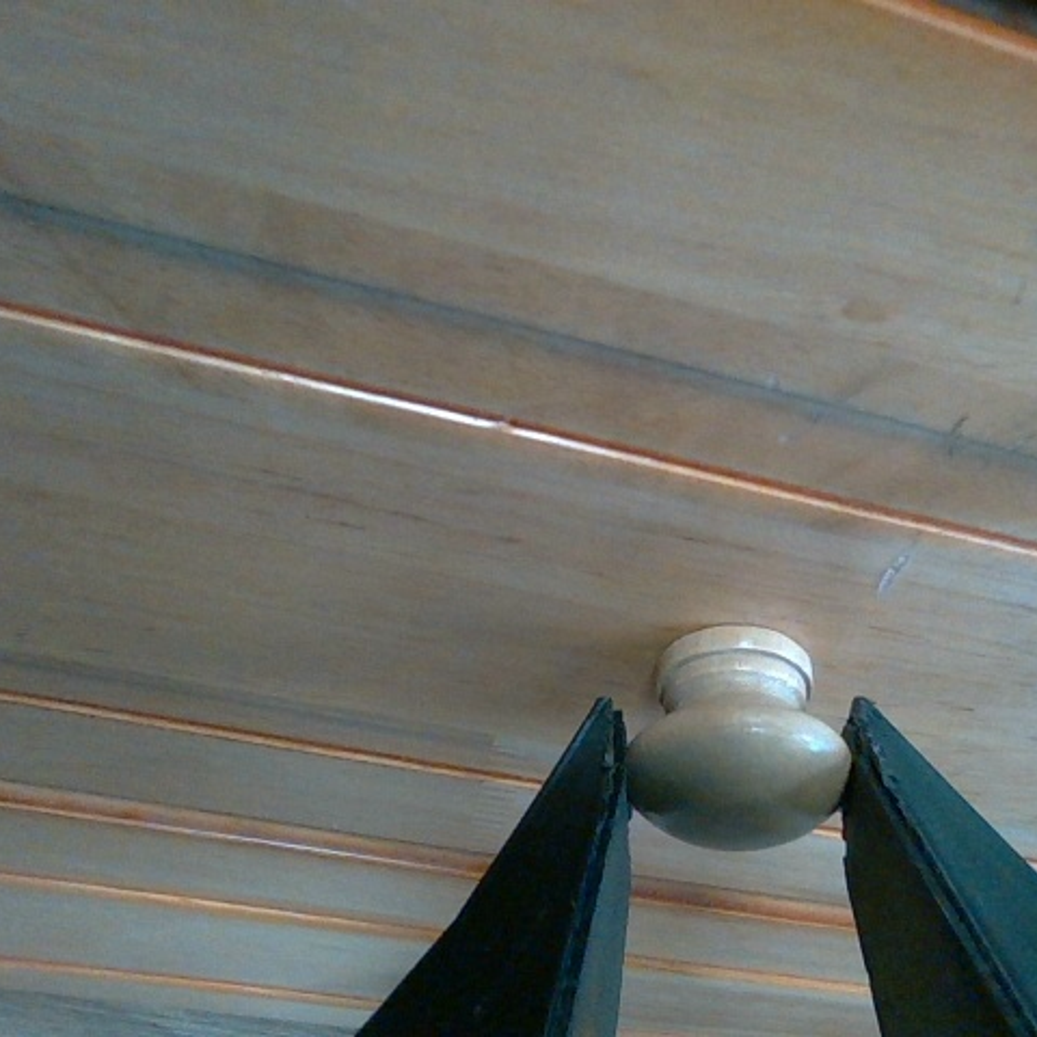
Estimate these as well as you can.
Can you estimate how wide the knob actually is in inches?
0.8 inches.
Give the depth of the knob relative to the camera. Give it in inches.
3.4 inches.
